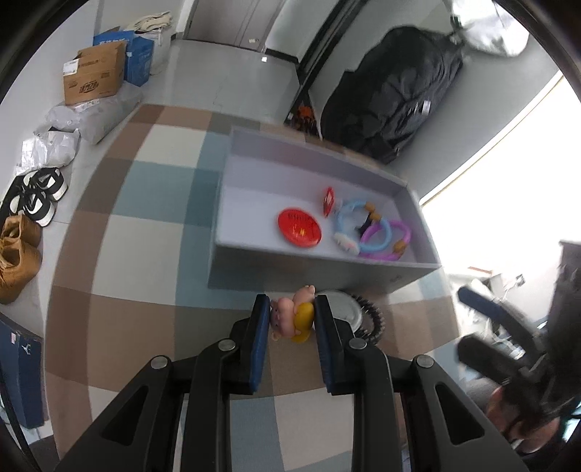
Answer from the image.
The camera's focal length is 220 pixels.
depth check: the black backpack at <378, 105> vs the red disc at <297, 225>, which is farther The black backpack.
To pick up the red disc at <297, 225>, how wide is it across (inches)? 1.6 inches.
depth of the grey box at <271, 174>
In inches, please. 7.3 inches.
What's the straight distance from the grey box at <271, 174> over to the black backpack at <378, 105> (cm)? 38.1 centimetres.
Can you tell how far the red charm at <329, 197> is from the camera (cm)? 20.6 centimetres.
